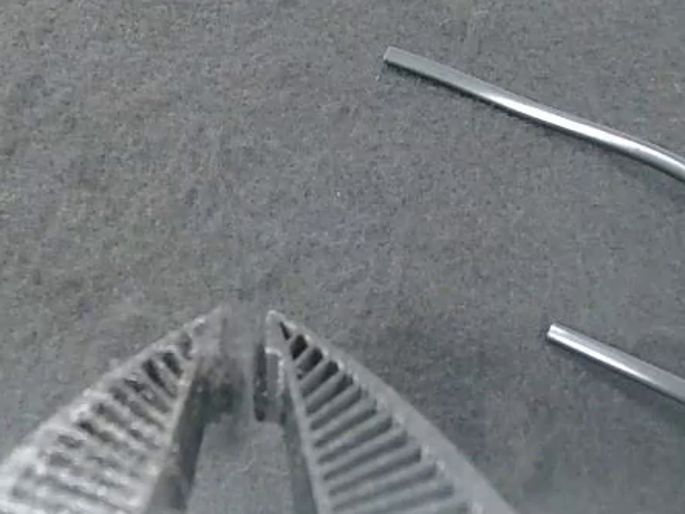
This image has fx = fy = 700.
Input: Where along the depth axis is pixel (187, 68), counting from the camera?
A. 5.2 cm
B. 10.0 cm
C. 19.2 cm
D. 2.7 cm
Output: C. 19.2 cm
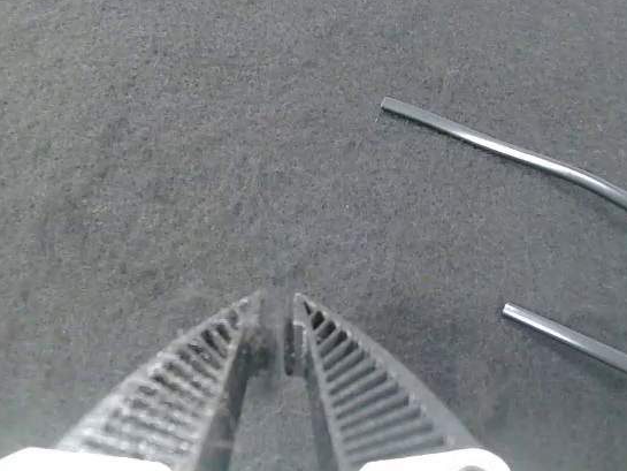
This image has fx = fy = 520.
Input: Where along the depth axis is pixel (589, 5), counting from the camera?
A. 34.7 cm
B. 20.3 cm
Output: B. 20.3 cm
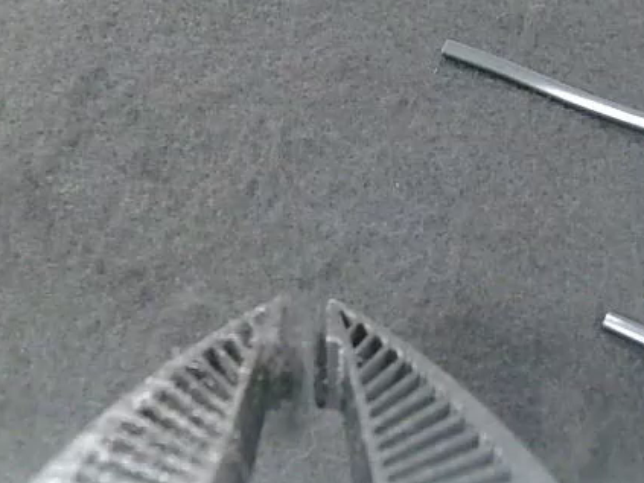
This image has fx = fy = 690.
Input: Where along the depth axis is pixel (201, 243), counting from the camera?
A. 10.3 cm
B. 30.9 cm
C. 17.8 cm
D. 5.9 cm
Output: C. 17.8 cm
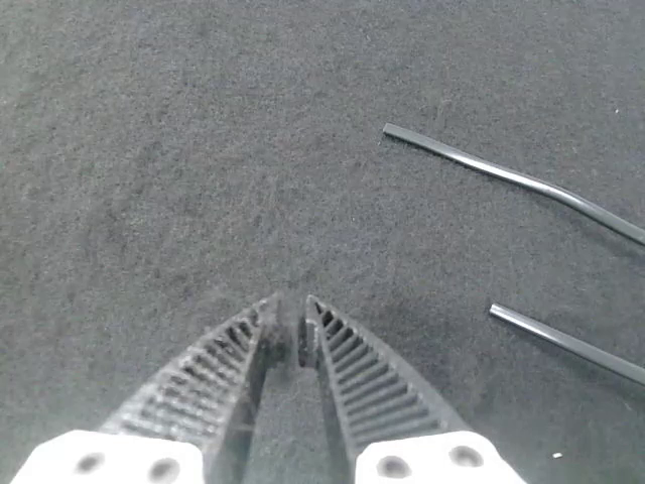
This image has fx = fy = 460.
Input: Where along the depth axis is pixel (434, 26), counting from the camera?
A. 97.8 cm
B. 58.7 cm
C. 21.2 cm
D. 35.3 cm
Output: C. 21.2 cm
